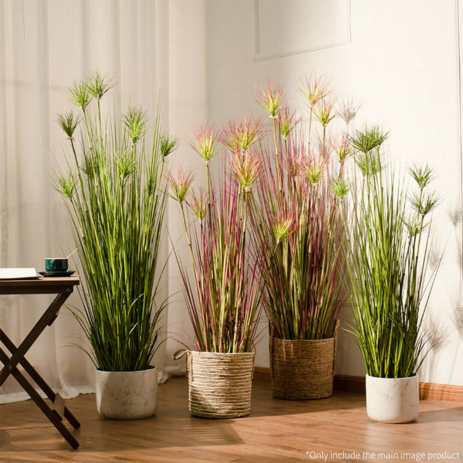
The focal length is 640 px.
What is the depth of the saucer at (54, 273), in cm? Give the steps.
Edge pixels: (39, 274), (75, 272)
Real size ~ 14.4 cm
Size in the image = sqrt((75 - 39)**2 + (274 - 272)**2) = 36 px
Distance from the camera = focal length * real size / size in the image = 640 * 14.4 / 36 = 256.0 cm
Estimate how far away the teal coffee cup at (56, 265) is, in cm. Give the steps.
Edge pixels: (44, 265), (68, 264)
Real size ~ 9.2 cm
Size in the image = sqrt((68 - 44)**2 + (265 - 264)**2) = 24 px
Distance from the camera = focal length * real size / size in the image = 640 * 9.2 / 24 = 245.3 cm
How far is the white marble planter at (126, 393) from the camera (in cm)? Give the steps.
Edge pixels: (95, 393), (157, 393)
Real size ~ 27.1 cm
Size in the image = 157 - 95 = 62 px
Distance from the camera = focal length * real size / size in the image = 640 * 27.1 / 62 = 279.7 cm
